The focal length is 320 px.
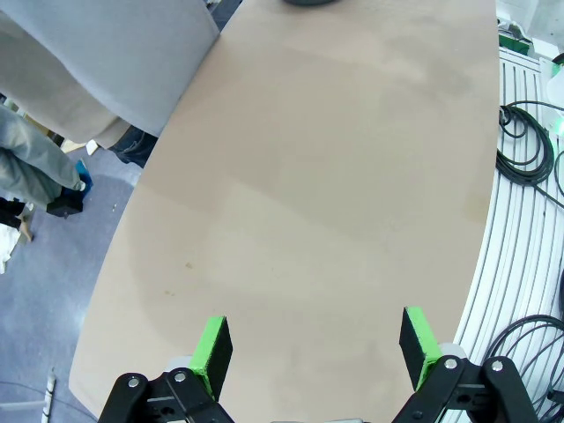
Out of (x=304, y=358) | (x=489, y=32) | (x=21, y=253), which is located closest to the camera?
(x=304, y=358)

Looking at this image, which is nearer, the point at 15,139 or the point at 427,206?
the point at 427,206

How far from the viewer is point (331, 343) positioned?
40.0cm

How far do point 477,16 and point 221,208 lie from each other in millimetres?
644

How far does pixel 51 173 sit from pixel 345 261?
6.335 ft

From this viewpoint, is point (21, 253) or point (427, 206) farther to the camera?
point (21, 253)

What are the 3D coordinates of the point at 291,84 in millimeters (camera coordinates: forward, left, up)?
(535, -17, 234)

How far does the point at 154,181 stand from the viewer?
55.3 cm

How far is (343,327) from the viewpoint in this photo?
0.402m

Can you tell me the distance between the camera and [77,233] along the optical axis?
1.705 meters

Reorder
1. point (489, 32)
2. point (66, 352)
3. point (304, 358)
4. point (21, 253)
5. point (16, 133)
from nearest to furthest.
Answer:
point (304, 358)
point (489, 32)
point (16, 133)
point (66, 352)
point (21, 253)

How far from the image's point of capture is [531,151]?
0.509 meters

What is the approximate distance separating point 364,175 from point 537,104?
50.4 cm

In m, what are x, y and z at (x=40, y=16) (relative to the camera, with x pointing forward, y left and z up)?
(0.294, 0.348, 0.288)

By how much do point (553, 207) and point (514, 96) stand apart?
0.265m

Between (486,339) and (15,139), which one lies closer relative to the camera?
(486,339)

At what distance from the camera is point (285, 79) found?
54.1 cm

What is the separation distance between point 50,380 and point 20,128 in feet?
5.107

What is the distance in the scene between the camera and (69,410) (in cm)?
140.1

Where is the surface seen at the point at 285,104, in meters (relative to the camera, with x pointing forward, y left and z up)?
(0.526, -0.005, 0.191)

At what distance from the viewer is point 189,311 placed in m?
0.464

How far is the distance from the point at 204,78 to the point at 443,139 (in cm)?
46.5

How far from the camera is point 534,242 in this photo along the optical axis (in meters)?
0.474
